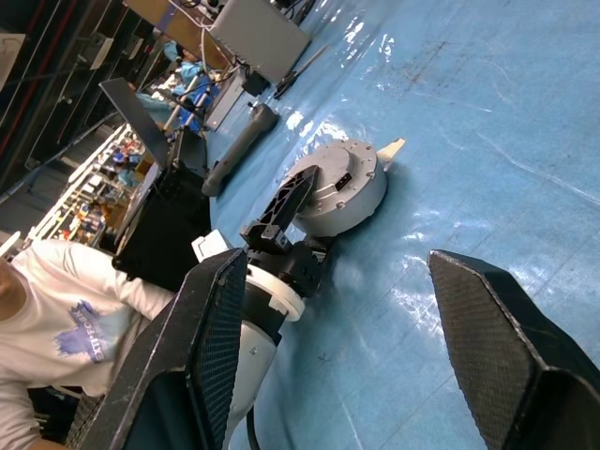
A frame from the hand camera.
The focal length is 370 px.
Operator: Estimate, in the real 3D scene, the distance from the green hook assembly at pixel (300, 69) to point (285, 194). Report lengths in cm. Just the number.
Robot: Not in this picture.
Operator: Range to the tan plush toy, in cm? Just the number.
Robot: Tan plush toy not visible.
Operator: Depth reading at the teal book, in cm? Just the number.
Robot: Not in this picture.
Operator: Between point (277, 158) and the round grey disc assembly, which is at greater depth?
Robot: point (277, 158)
